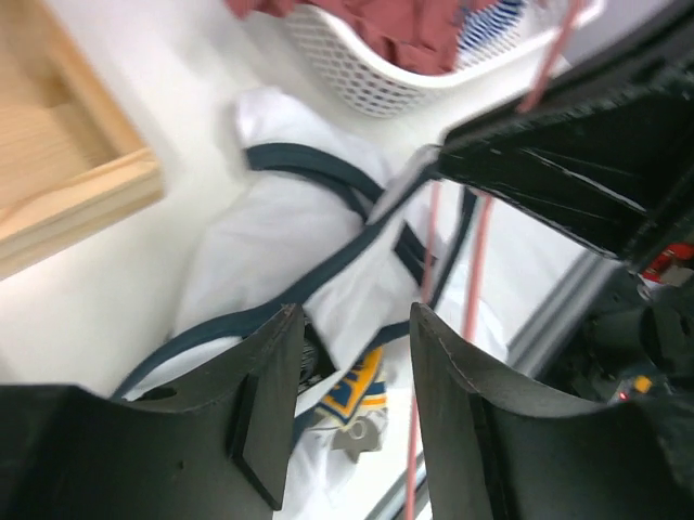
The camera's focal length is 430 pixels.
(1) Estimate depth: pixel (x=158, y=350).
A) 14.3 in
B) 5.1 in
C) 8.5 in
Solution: C) 8.5 in
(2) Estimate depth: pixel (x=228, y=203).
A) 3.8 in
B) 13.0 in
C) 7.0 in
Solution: B) 13.0 in
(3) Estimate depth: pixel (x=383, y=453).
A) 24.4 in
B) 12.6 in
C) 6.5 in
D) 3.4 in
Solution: B) 12.6 in
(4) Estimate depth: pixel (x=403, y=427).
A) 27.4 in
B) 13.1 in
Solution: B) 13.1 in
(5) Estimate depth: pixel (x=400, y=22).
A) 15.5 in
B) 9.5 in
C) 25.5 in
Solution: A) 15.5 in
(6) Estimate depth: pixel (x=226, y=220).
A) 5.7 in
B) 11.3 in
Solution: B) 11.3 in
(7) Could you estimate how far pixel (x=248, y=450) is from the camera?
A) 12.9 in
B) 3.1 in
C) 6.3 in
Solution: B) 3.1 in
